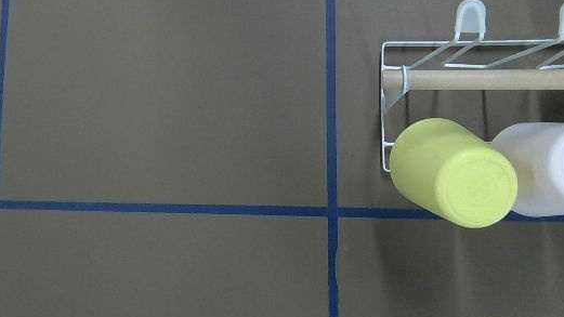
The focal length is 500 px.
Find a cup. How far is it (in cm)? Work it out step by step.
Position in the image: (444, 169)
Edges: (396, 142), (513, 204)
Size in pixels = √((513 − 396)² + (204 − 142)²) = 132 px
Actual size ≈ 9.8 cm
Depth = focal length × actual size / size in pixels = 500 × 9.8 / 132 = 37.1 cm
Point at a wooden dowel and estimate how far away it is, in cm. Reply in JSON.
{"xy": [475, 78], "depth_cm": 33.5}
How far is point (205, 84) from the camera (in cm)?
55.8
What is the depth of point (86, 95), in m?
0.585
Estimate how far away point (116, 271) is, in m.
0.548
